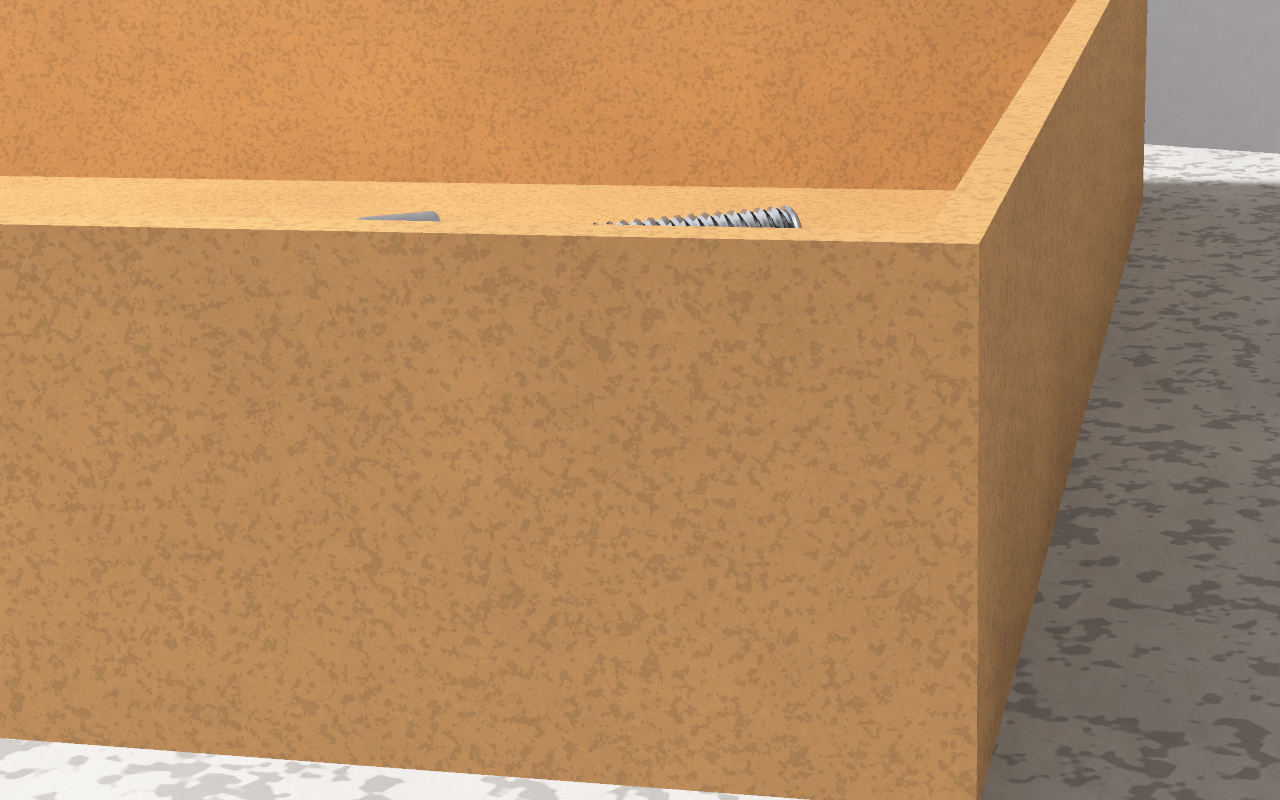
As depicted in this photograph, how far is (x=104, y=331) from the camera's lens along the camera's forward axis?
12.99 inches

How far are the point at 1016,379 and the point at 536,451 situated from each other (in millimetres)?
74

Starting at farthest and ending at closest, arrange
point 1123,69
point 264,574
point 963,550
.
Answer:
point 1123,69, point 264,574, point 963,550

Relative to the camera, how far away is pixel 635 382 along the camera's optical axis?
313mm

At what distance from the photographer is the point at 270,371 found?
32.6cm

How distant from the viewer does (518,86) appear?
719 mm

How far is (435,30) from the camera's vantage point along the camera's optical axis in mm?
720

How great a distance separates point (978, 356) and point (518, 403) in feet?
0.196

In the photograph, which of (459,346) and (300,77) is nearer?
(459,346)

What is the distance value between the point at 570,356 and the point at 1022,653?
9.7cm

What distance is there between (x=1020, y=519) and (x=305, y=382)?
0.109 m

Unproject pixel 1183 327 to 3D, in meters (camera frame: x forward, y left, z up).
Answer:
(0.552, -0.122, 0.016)

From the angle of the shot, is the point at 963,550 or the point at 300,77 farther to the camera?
the point at 300,77

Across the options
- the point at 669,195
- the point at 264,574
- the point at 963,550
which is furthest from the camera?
the point at 669,195

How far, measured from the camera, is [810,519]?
12.31 inches

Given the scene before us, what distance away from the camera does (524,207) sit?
693mm

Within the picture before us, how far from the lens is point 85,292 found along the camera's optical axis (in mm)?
329

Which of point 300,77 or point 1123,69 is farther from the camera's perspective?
point 300,77

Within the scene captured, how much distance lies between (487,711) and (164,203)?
0.414m

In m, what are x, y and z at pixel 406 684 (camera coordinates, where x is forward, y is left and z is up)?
(0.333, 0.032, -0.038)

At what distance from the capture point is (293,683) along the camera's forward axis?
338 millimetres

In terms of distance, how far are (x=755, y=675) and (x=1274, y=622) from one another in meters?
0.101

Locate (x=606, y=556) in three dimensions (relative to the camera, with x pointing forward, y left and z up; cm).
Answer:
(32.1, 0.4, -2.0)
